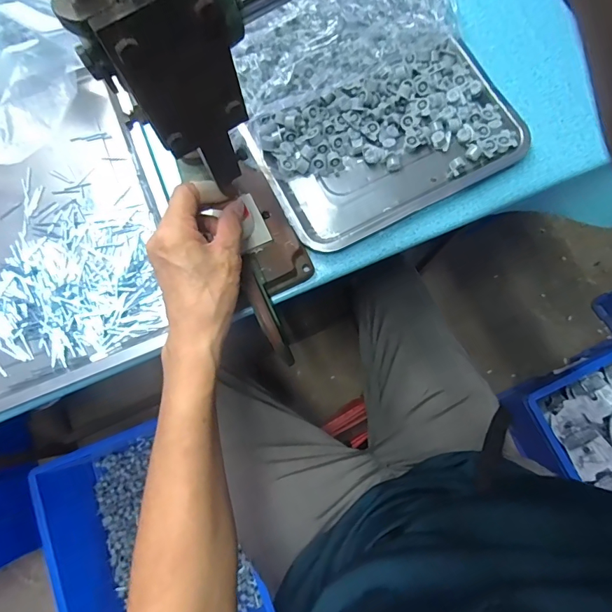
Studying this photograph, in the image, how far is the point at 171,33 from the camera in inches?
7.41

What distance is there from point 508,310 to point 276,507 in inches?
35.99

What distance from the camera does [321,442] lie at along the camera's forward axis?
575 mm

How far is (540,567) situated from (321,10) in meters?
0.570

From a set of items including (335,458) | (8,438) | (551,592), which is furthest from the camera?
(8,438)

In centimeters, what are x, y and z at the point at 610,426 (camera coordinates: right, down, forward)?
(67.3, 26.7, 90.3)

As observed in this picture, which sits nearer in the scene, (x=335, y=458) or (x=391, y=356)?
(x=335, y=458)

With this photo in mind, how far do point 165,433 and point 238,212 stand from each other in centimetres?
19.4

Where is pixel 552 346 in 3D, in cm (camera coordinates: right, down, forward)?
(68.1, 11.1, 113.1)

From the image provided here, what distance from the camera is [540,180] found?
455mm

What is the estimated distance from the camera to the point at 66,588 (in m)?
0.846

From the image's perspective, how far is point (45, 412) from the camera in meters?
1.082

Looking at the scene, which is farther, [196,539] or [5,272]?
[5,272]

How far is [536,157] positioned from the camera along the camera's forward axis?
45.8 centimetres

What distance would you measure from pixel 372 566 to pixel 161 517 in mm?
207

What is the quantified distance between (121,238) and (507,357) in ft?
3.475

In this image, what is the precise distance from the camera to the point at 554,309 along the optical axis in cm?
115.8

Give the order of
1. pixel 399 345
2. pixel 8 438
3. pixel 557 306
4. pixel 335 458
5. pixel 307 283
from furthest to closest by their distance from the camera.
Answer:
pixel 557 306, pixel 8 438, pixel 399 345, pixel 335 458, pixel 307 283

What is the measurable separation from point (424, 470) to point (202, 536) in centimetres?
28.7

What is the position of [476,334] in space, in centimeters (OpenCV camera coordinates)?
(48.2, 8.0, 115.6)

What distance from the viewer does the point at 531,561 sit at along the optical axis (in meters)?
0.245

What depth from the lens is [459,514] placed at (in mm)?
360

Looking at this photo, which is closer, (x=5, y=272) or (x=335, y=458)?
(x=5, y=272)
